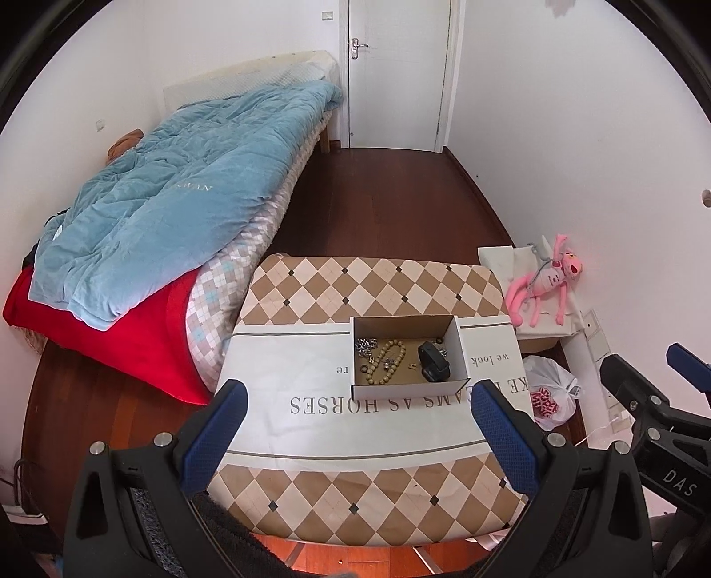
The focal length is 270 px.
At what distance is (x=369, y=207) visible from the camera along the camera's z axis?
1560mm

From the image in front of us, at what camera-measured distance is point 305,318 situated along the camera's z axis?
527 mm

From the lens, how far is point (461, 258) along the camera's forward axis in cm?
131.0

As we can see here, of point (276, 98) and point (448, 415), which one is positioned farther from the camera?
point (276, 98)

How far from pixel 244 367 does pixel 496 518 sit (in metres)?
0.511

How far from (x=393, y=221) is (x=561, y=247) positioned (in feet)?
2.978

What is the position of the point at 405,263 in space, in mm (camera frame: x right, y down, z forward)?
(112, -89, 621)

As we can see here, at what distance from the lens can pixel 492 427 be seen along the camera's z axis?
0.088m

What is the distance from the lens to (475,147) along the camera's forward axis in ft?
5.136

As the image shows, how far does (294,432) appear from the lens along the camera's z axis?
39.0cm

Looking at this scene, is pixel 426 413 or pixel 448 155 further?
pixel 448 155

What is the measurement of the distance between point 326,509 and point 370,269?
1.592ft

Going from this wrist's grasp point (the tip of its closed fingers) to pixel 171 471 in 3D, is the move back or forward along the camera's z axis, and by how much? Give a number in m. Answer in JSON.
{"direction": "back", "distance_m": 0.079}

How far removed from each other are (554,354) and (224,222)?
1.224 m

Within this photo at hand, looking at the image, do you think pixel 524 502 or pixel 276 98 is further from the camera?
pixel 276 98

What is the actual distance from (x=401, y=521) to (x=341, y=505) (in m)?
0.092

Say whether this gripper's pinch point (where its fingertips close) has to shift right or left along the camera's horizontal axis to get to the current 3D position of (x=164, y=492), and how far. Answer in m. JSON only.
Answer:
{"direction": "left", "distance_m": 0.048}

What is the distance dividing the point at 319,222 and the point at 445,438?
4.300 feet

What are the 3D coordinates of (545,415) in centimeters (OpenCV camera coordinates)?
(59.6, 35.7, 66.1)

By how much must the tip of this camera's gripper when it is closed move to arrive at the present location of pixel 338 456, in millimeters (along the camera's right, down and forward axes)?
(-28, 200, 237)

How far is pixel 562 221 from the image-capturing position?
83.5 centimetres

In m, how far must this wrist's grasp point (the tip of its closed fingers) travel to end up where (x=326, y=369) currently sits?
0.345

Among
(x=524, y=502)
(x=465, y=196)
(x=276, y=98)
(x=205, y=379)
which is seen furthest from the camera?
(x=465, y=196)

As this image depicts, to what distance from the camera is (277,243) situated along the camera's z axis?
4.407 ft

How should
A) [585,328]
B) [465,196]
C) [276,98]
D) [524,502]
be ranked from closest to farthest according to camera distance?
[524,502], [585,328], [276,98], [465,196]

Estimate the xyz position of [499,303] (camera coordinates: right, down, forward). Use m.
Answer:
(0.317, 0.004, 0.553)

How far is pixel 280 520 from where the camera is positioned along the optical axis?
29.7cm
